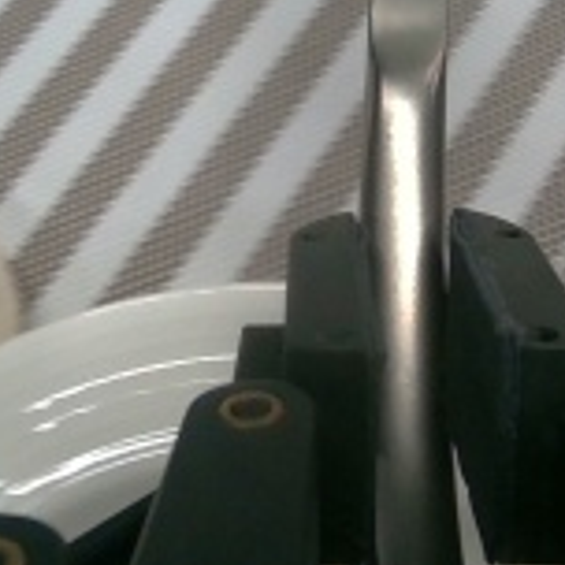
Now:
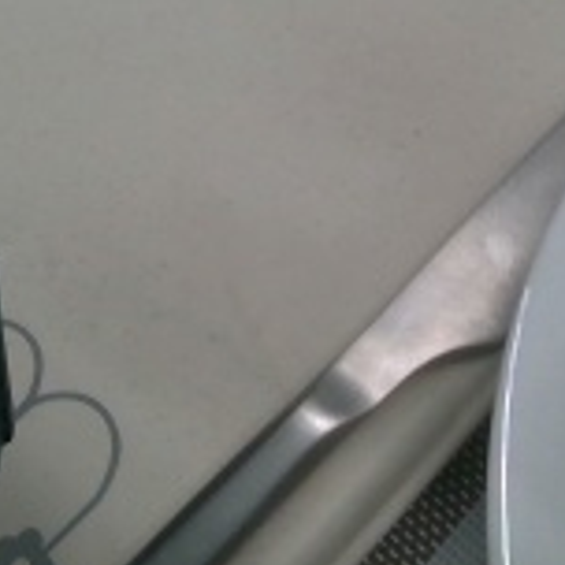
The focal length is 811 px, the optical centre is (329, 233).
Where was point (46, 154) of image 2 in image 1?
out of view
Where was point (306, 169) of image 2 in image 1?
out of view
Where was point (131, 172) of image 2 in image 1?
out of view
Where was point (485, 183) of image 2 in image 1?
out of view
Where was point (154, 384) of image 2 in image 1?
out of view
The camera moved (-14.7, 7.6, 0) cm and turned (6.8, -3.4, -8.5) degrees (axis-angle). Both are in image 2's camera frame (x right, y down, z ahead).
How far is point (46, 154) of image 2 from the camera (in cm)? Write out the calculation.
In image 1: out of view, so can't triangulate
Estimated depth ≈ 17.0 cm
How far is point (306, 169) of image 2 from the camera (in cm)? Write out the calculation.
In image 1: out of view, so can't triangulate
Estimated depth ≈ 16.6 cm
